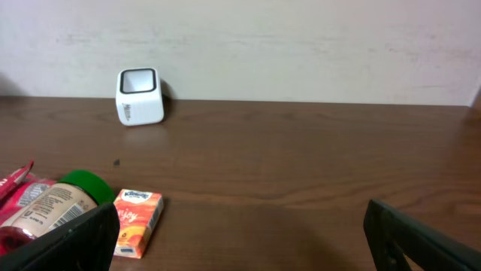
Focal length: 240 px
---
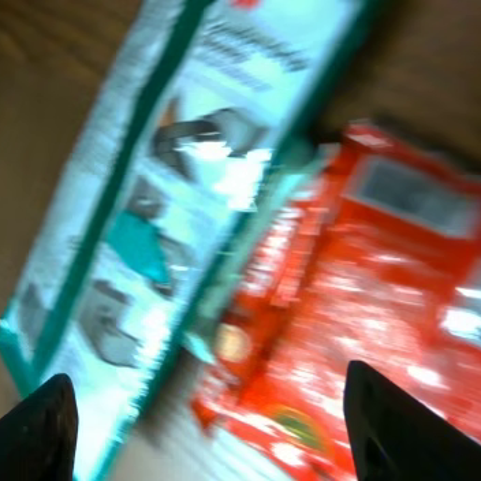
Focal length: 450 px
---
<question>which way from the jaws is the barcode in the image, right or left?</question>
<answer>right</answer>
